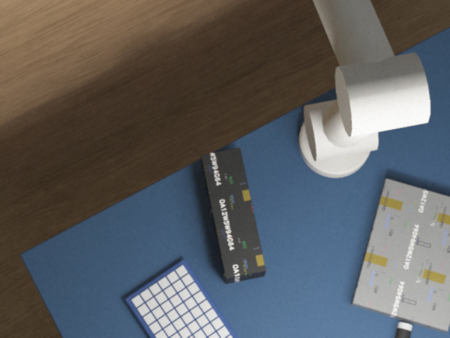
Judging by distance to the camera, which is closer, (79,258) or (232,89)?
(79,258)

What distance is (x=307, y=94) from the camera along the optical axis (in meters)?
3.007

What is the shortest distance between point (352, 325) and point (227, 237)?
0.916 feet

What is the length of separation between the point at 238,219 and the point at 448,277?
0.391 meters

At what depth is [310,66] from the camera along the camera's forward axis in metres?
3.025

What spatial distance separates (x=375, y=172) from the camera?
2.102 metres

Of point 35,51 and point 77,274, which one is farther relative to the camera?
point 35,51

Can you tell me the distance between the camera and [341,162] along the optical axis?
2.070m

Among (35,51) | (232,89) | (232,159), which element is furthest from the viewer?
(232,89)

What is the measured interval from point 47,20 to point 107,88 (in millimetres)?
530

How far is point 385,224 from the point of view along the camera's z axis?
2046mm

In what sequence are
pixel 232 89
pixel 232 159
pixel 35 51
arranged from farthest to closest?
pixel 232 89 → pixel 35 51 → pixel 232 159

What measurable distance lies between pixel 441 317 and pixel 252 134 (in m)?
0.479

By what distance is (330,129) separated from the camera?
1.879 m

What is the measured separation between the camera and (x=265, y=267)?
6.512ft

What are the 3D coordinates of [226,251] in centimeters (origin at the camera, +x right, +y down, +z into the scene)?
(0.3, 14.5, 199.0)

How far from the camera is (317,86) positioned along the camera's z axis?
3.013 meters

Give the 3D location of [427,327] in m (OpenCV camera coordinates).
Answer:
(0.363, 0.285, 2.035)

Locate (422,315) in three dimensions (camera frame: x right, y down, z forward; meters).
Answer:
(0.350, 0.259, 2.009)

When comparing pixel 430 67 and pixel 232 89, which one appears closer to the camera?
pixel 430 67

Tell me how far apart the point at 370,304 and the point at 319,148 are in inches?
11.60

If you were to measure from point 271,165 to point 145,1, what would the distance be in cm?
44.5

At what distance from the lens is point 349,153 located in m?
1.992
